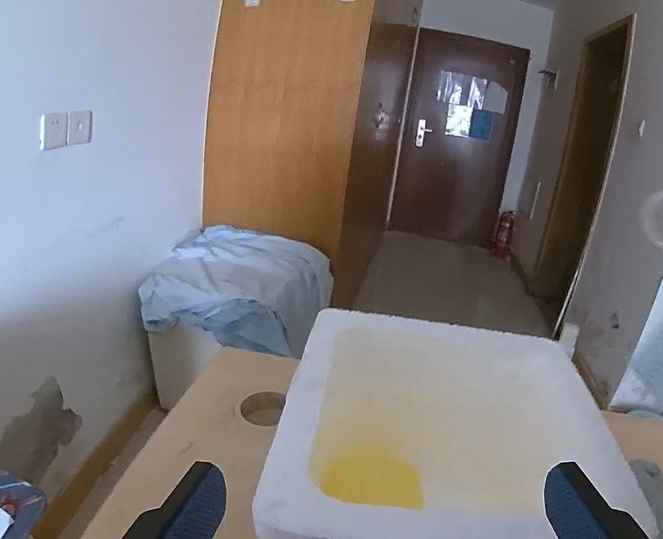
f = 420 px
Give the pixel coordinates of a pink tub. I don't see any pink tub in this image.
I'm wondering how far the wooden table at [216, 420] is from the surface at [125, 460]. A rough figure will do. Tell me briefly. 4ft or so.
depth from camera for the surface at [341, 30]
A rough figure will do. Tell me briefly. I'd estimate 4ft.
